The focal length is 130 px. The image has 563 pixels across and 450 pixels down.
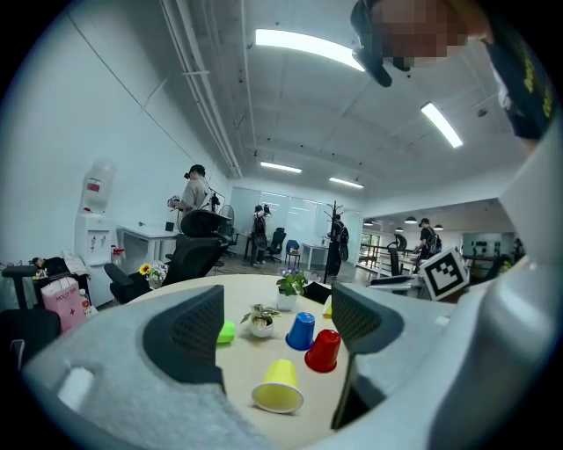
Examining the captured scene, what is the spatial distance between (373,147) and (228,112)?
3.942 metres

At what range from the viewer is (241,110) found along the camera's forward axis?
251.9 centimetres

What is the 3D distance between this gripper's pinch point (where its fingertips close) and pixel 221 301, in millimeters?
58

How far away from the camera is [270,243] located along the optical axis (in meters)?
4.317

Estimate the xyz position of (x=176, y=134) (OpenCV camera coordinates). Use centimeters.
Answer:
(-171.3, -142.3, 162.3)

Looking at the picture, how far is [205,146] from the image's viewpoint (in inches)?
103.70

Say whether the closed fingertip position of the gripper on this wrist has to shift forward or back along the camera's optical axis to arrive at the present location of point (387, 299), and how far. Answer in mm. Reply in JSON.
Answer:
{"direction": "back", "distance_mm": 63}

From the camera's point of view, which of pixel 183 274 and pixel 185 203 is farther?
pixel 185 203

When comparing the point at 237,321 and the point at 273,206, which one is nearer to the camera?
the point at 237,321

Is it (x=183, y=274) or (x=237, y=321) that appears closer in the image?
(x=237, y=321)

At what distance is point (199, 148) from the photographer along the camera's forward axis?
2.411m

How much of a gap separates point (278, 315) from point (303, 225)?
176.68 inches

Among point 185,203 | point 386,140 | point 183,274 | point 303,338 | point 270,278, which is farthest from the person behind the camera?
point 386,140

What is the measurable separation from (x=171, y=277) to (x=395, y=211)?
5255mm

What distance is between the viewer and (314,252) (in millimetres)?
4255

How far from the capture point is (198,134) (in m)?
2.213

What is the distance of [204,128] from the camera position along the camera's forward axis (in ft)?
7.745

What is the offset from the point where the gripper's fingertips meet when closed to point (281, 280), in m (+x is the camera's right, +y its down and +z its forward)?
(-0.003, 0.151, 0.319)

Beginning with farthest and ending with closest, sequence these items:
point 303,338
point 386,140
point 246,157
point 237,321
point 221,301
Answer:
point 246,157 > point 386,140 > point 237,321 > point 303,338 > point 221,301

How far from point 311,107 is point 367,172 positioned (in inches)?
124.65

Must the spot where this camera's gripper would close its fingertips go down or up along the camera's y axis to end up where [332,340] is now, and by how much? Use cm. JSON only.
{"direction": "down", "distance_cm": 18.3}

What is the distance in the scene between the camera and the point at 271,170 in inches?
189.36

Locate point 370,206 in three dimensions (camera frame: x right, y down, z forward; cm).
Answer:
(356.6, -59.1, 465.1)

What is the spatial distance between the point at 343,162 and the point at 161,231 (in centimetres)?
504.1

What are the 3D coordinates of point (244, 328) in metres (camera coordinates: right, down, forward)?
(-0.097, 0.288, 0.292)

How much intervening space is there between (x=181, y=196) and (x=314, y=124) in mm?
3448

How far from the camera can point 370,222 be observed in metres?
4.840
